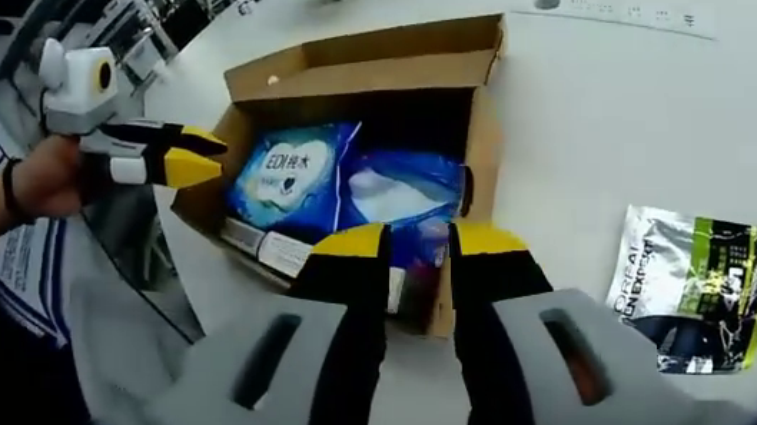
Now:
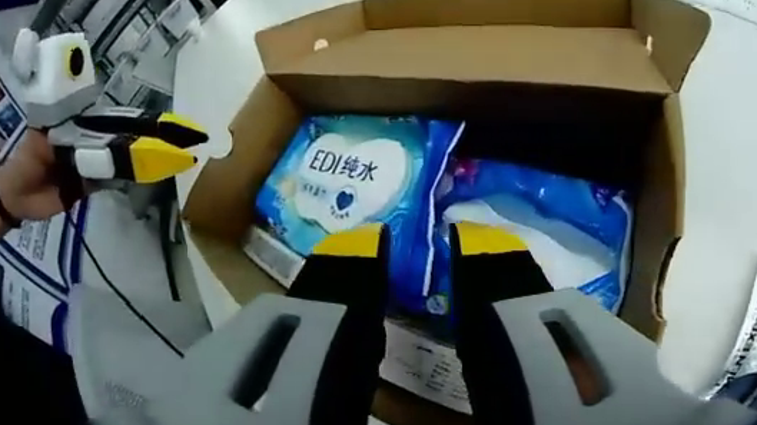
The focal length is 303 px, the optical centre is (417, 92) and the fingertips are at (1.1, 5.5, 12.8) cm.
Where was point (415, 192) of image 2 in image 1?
[331, 170]
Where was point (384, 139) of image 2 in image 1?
[314, 141]
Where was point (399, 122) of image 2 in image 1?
[324, 128]
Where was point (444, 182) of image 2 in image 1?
[348, 160]
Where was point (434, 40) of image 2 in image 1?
[351, 72]
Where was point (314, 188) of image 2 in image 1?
[269, 180]
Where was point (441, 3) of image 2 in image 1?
[356, 44]
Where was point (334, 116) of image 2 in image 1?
[282, 130]
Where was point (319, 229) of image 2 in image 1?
[275, 208]
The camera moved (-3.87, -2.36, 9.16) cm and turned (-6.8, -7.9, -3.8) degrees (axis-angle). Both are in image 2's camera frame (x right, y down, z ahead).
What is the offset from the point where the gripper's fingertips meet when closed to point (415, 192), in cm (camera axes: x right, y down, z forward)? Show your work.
Match in image 1: (331, 170)
Lens distortion: small
Corrected for the turn = (331, 170) rotated by (6.8, 7.9, 3.8) degrees = (373, 127)
Parallax in y = 127 - 192 = -65 px
Pixels from centre = 127 - 92 = 35 px
Depth = (focal length · move down - pixels from centre · move ahead) / parallax = (303 · (-2.36) - 35 · 9.16) / (-65) = (-715.08 - 320.6) / (-65) = -1035.68 / (-65) = 15.9 cm
Right of the camera ≈ -0.1 cm
Down from the camera ≈ 5.5 cm
From the fingertips = (right, down, depth) - fingertips = (-0.1, 5.5, 15.9) - (1.1, 5.5, 12.8) = (-1.2, 0.0, 3.1) cm
Between the fingers? no
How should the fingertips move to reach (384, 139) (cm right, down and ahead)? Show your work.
Match in image 1: (314, 141)
Lens distortion: too large to triangulate
Depth by eye ≈ 19.9 cm
Right of the camera = (x - centre x) · depth / focal length = (384 - 417) · 19.9 / 303 = -2.2 cm
Down from the camera = (y - centre y) · depth / focal length = (139 - 92) · 19.9 / 303 = 3.1 cm
From the fingertips = (right, down, depth) - fingertips = (-2.2, 3.1, 19.9) - (1.1, 5.5, 12.8) = (-3.3, -2.4, 7.1) cm
Between the fingers? no
